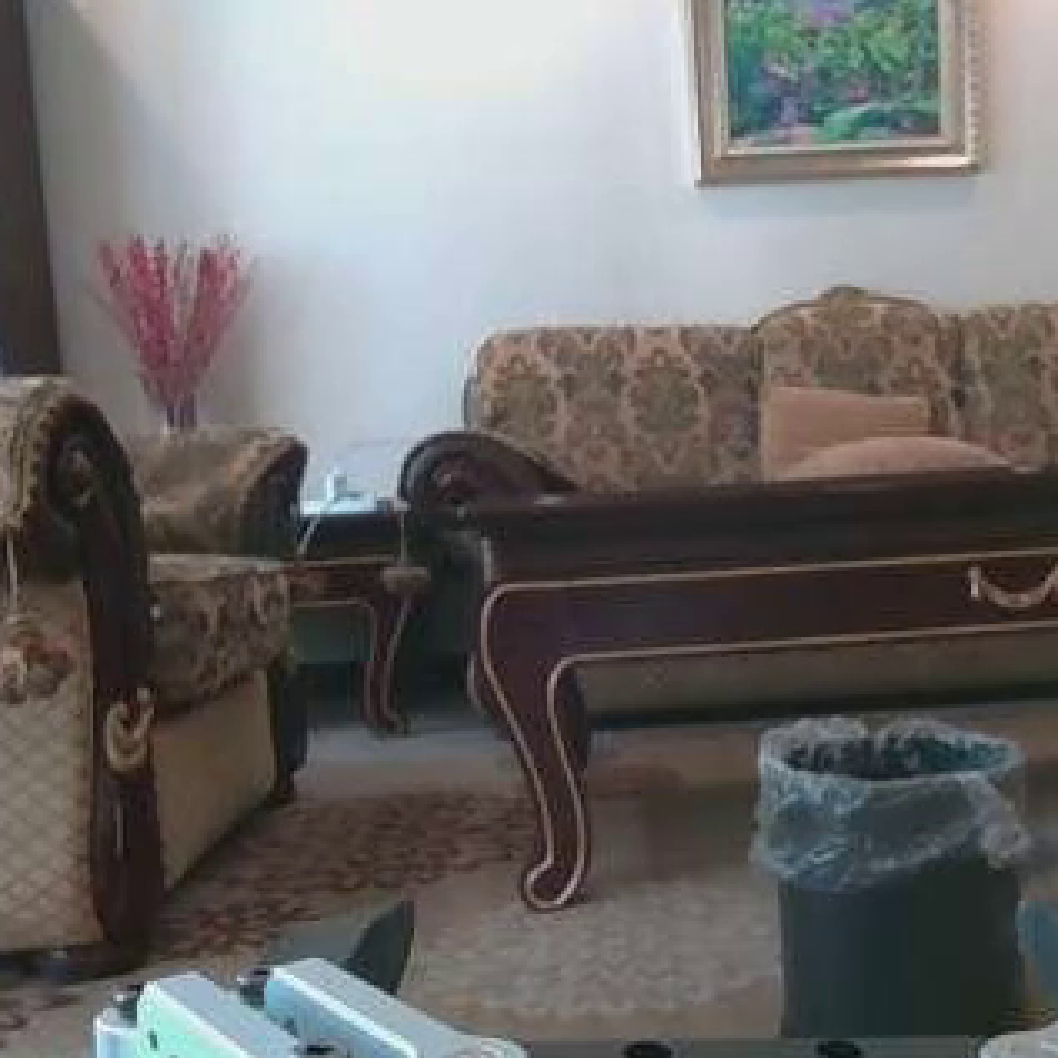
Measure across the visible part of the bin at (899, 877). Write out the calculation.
True span ≈ 21.1 cm
Edges: (772, 877), (1022, 877)
Span in the image = 1022 − 772 = 250 px
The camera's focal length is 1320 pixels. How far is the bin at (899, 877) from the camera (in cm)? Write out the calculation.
Distance = focal length × true span / span in the image = 1320 × 21.1 / 250 = 111.4 cm
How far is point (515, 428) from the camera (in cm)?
339.6
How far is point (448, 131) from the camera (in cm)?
367.6
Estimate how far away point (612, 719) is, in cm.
288.7
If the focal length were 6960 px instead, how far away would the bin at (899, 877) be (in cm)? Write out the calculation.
Distance = focal length × true span / span in the image = 6960 × 21.1 / 250 = 587.4 cm
